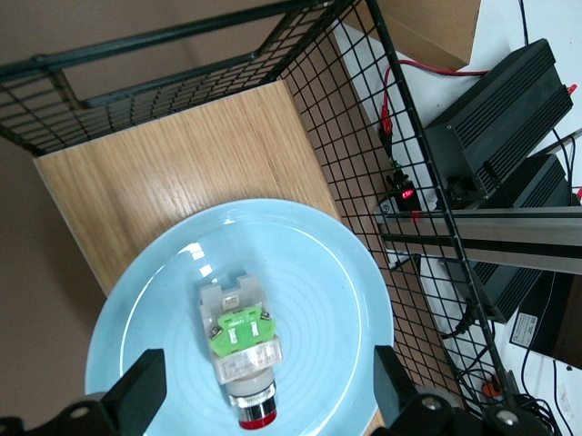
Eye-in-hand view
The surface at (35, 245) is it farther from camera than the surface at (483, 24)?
Nope
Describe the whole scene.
A round light blue plate sits on a wood-grain surface next to a black wire mesh, and on it lies an electrical-looking part with a clear body, a green block and a red end. Two black gripper fingers reach in from the bottom of the view. To the right, beyond the mesh, are black ribbed boxes, cables, a metal bar and a cardboard box on a white surface.
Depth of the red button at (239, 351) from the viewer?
18.5 cm
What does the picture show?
A light blue plate on a wooden board holds a push-button-like part with a green block and a red end, beside a black wire mesh, with dark gripper fingers at the bottom edge.
